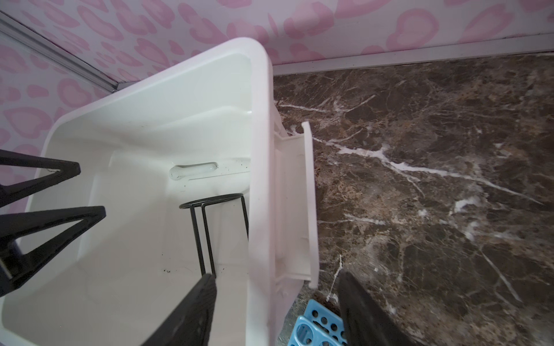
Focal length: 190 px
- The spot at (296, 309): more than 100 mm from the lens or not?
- yep
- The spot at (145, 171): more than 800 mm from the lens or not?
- nope
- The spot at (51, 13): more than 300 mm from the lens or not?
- yep
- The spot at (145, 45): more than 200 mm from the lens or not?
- yep
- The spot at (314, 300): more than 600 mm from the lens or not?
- nope
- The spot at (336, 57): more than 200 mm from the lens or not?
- yep
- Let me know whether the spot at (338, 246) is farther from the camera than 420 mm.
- nope
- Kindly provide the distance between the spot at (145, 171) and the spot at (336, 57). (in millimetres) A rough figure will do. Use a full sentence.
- In the real scene, the spot at (145, 171) and the spot at (336, 57) are separated by 383 mm, point to point.
